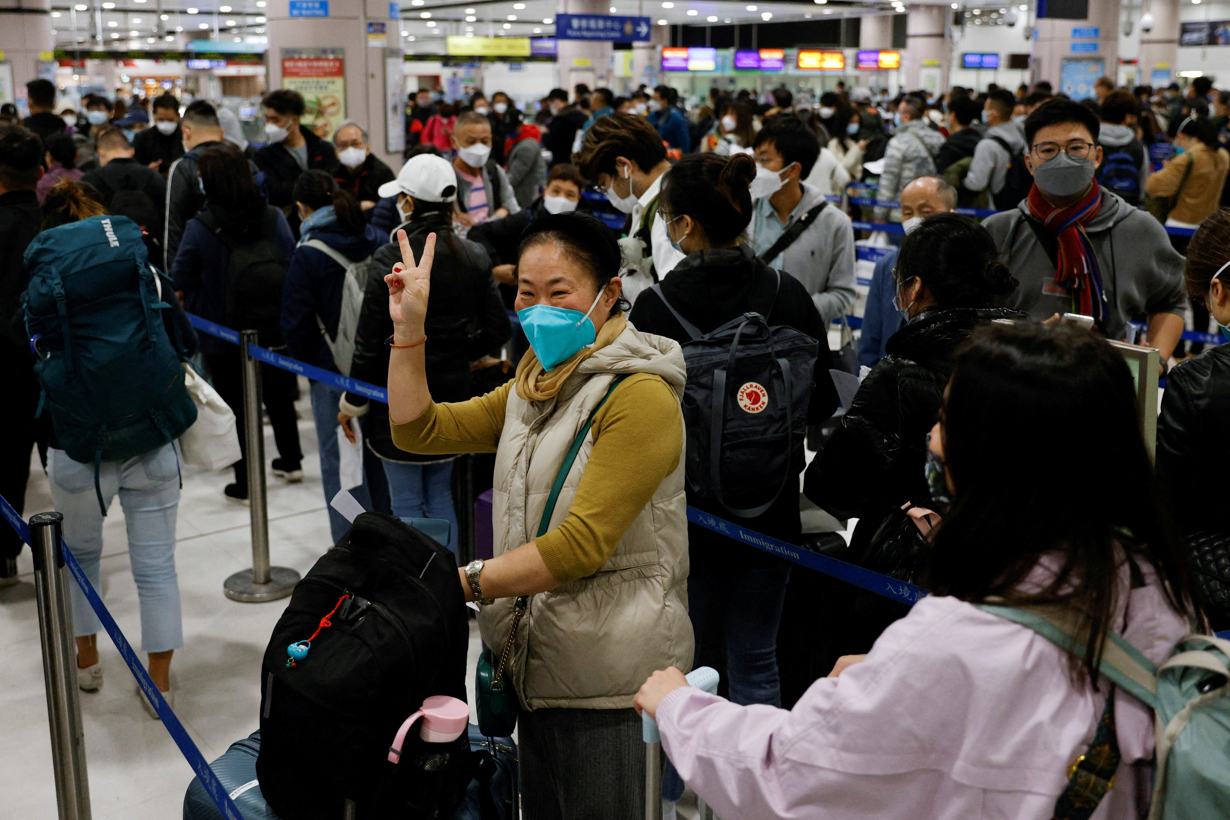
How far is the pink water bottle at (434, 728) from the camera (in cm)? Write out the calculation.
Opposite edges: (390, 748), (468, 716)
True size: about 14.3 cm
Size in the image = sqrt((468 - 390)^2 + (748 - 716)^2) = 84 px
Focal length: about 1080 px
Depth = focal length * true size / size in the image = 1080 * 14.3 / 84 = 183.9 cm
